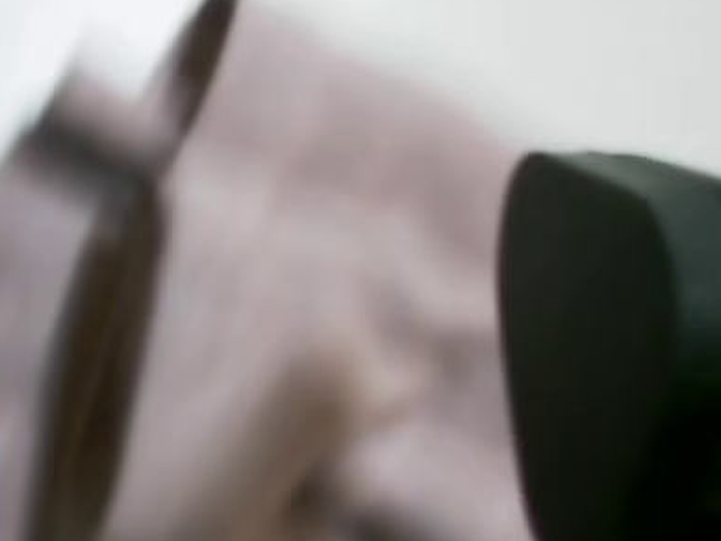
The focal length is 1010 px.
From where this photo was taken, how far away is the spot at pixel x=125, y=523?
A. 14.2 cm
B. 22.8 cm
A. 14.2 cm
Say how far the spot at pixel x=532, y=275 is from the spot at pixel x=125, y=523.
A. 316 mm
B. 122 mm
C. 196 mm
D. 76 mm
D. 76 mm
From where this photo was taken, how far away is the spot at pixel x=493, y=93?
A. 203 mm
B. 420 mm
A. 203 mm
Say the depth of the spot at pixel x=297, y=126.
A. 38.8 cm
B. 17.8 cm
B. 17.8 cm
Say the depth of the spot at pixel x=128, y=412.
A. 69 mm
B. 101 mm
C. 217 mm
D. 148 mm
D. 148 mm
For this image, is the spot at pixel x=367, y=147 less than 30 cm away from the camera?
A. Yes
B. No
A. Yes
